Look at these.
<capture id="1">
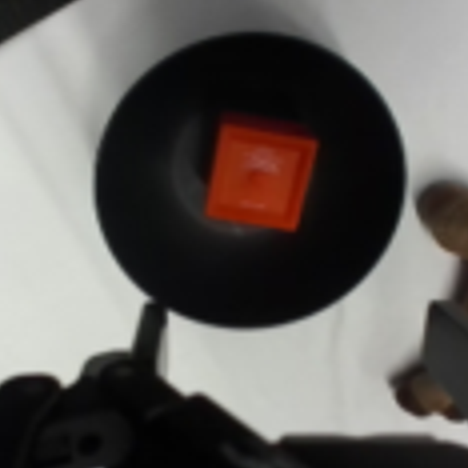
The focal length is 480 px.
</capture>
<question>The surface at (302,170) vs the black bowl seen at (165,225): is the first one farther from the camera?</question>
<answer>No</answer>
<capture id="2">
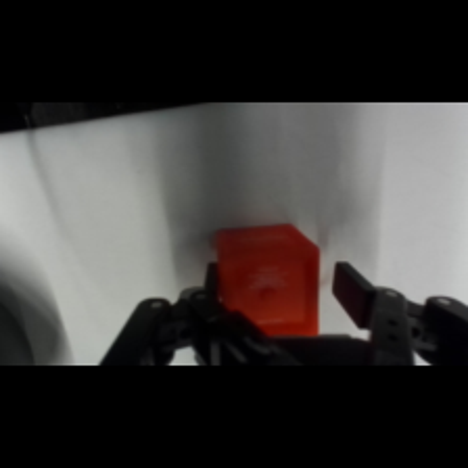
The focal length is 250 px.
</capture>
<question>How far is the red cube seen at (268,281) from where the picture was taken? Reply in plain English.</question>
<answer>The distance from the camera to the red cube seen at (268,281) is 13.1 cm.</answer>
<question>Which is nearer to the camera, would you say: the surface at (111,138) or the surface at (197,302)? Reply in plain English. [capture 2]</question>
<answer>The nearer to the camera, of the surface at (111,138) and the surface at (197,302), is the surface at (197,302).</answer>
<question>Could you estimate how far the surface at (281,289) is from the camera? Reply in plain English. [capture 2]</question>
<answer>The surface at (281,289) appears at a camera distance of 13.2 cm.</answer>
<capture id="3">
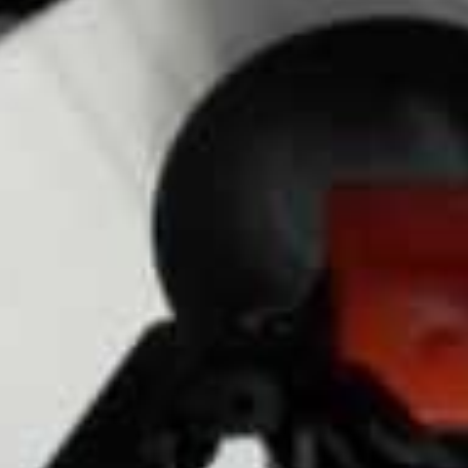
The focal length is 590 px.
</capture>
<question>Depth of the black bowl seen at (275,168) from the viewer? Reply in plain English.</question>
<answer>The depth of the black bowl seen at (275,168) is 27.3 cm.</answer>
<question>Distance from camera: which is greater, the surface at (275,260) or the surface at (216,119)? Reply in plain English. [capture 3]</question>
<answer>Of the two, the surface at (275,260) and the surface at (216,119), the farther is the surface at (275,260).</answer>
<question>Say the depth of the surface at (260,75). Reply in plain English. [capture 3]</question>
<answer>Along the camera's viewing axis, the surface at (260,75) is 21.2 cm out.</answer>
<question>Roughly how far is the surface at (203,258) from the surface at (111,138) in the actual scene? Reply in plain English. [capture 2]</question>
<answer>Between the surface at (203,258) and the surface at (111,138), the distance is 9.7 cm.</answer>
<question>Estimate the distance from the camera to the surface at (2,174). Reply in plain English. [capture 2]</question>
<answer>The estimated depth of the surface at (2,174) from the camera is 16.2 cm.</answer>
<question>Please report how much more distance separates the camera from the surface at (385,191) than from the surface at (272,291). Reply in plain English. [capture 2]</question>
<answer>From the viewpoint, the surface at (385,191) is farther than the surface at (272,291) by approximately 4.2 cm.</answer>
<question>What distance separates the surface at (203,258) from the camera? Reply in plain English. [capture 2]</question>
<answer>The camera is separated from the surface at (203,258) by 18.1 cm.</answer>
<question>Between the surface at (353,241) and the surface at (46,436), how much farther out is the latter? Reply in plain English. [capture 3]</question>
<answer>The range offset of the surface at (46,436) beyond the surface at (353,241) is 25.2 cm.</answer>
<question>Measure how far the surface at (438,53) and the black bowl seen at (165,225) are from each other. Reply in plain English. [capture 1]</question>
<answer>distance from the surface at (438,53) to the black bowl seen at (165,225) is roughly 20.2 cm</answer>
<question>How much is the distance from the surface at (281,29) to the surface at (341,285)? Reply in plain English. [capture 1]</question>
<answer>Between the surface at (281,29) and the surface at (341,285), the distance is 16.0 cm.</answer>
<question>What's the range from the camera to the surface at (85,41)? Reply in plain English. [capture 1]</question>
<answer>From where the picture was taken, the surface at (85,41) is about 30.1 cm away.</answer>
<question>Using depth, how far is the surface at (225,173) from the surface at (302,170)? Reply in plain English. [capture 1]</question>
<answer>Straight-line distance, the surface at (225,173) to the surface at (302,170): 4.4 cm.</answer>
